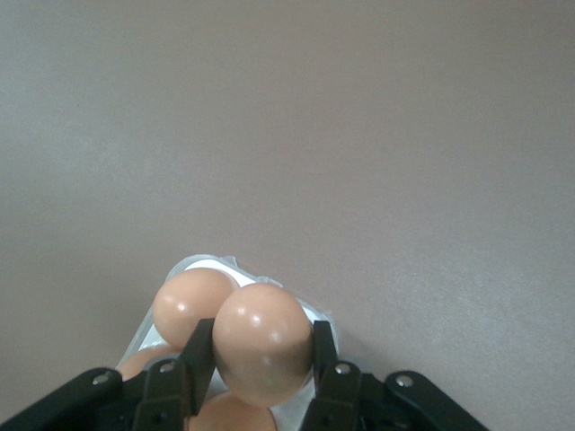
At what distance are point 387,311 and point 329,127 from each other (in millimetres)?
128

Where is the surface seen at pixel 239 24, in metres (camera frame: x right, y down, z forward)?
(-0.043, -0.166, 0.297)

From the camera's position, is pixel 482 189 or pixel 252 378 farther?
pixel 482 189

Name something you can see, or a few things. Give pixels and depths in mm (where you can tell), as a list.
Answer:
- egg (260, 347): 127 mm
- box (202, 263)

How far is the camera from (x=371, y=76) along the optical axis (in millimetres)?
250

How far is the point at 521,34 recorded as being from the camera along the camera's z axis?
0.232 metres

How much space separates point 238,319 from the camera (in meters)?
0.132

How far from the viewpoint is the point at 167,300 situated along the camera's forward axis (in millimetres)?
156

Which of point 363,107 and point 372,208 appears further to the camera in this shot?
point 363,107

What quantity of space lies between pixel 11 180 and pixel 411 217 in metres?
0.332

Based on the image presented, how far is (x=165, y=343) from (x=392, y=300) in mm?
124

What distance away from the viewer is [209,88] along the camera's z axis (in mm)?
282

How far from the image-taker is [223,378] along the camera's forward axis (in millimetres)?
138

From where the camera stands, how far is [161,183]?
26.3cm

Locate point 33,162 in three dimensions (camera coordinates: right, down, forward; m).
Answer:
(-0.225, -0.048, 0.302)

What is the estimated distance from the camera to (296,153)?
24.4 centimetres

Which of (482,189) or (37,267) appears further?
(37,267)

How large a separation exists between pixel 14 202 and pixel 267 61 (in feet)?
0.798
